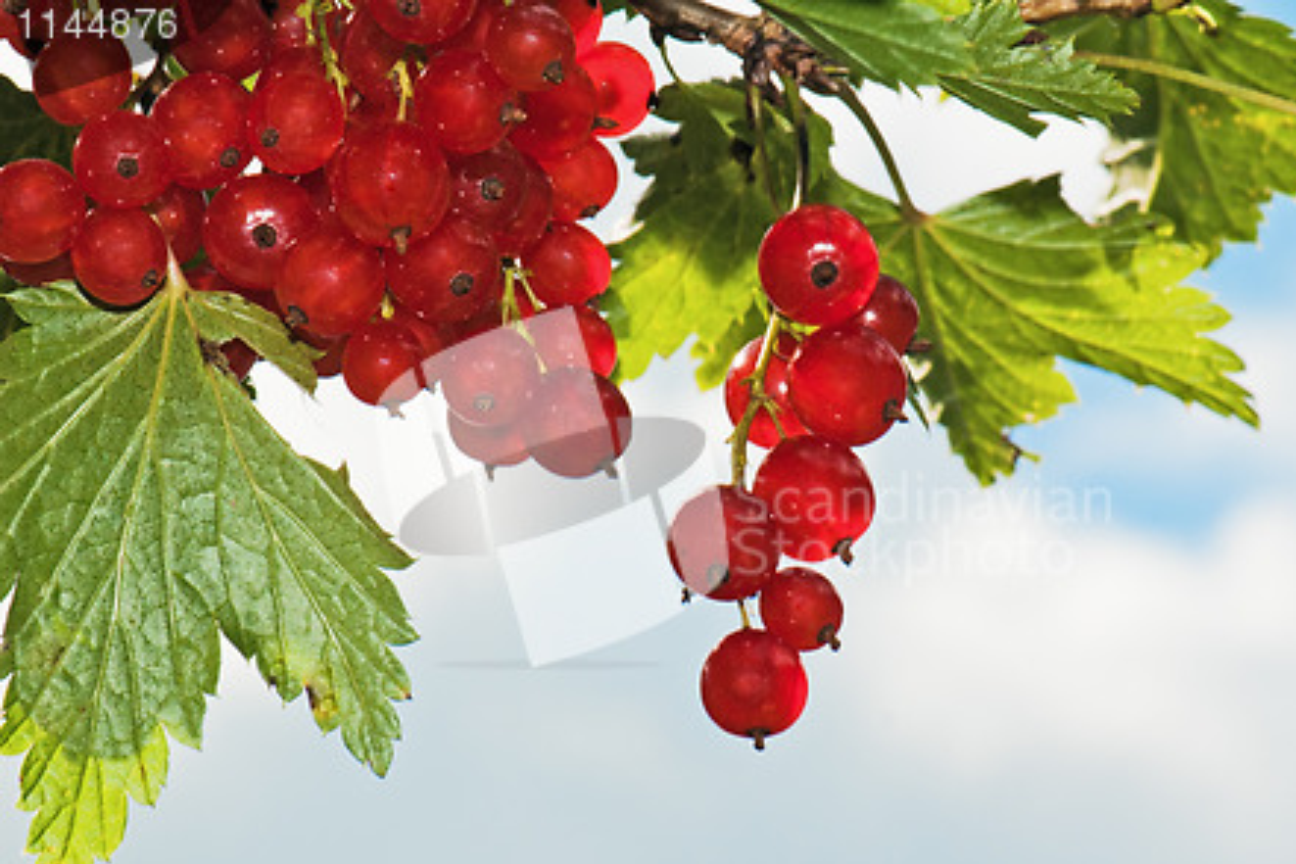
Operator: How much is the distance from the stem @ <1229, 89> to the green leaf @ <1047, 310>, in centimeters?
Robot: approximately 3.5 cm
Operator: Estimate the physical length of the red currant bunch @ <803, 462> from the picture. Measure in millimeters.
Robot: approximately 38 mm
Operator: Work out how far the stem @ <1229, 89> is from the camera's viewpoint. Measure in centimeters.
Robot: approximately 22.3 cm
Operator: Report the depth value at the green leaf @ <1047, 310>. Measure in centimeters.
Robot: approximately 25.1 cm
